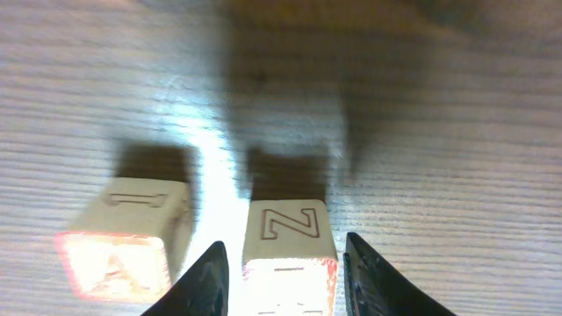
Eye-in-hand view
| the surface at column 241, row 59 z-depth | 8.7 centimeters. |
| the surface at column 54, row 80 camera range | 9.0 centimeters. |
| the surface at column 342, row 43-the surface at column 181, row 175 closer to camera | The surface at column 342, row 43. |
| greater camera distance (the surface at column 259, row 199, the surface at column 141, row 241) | The surface at column 259, row 199. |
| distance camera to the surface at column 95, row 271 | 8.7 centimeters. |
